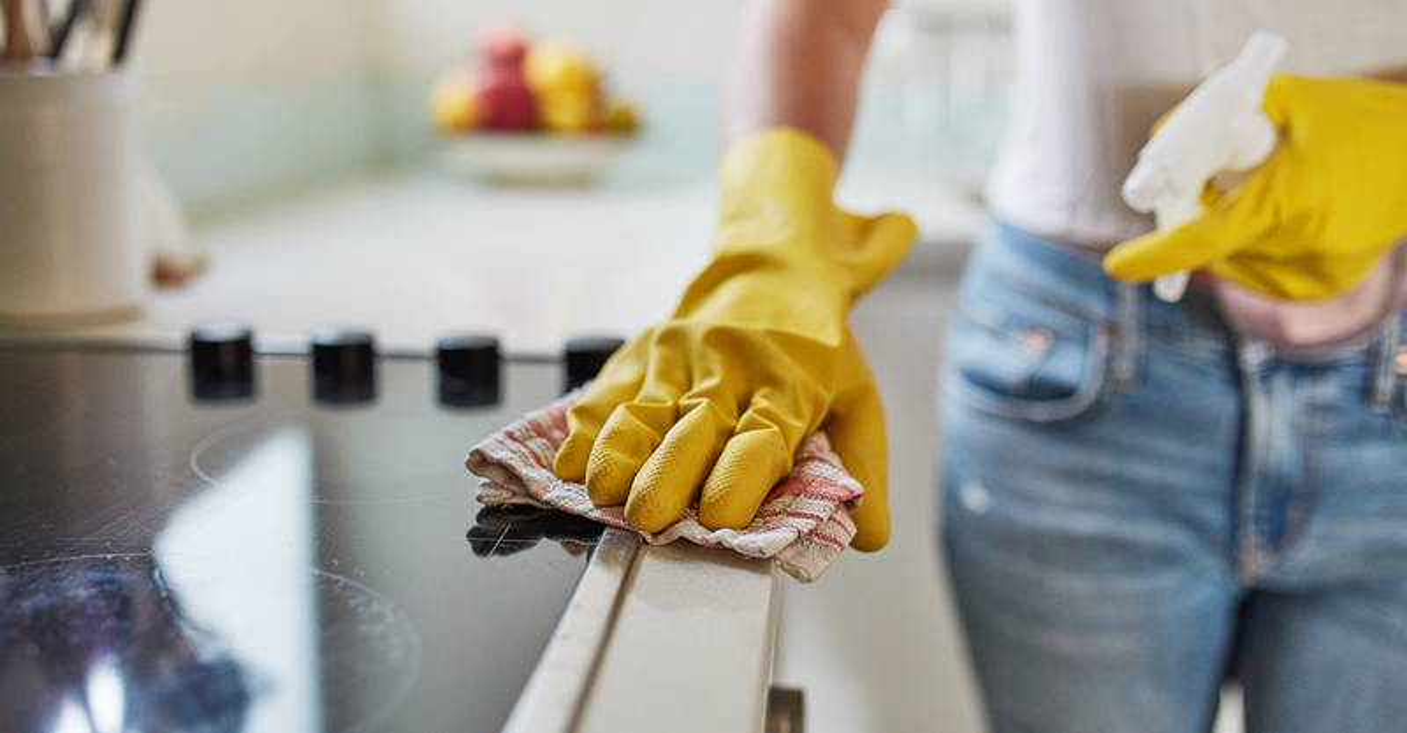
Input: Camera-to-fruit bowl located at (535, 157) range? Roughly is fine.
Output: Approximately 184 cm
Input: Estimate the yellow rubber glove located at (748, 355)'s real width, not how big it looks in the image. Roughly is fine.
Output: Approximately 11 cm
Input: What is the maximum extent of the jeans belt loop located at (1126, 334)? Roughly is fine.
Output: Approximately 6 cm
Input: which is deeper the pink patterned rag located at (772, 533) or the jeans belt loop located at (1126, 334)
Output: The jeans belt loop
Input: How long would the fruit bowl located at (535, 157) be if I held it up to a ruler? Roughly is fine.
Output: Approximately 21 cm
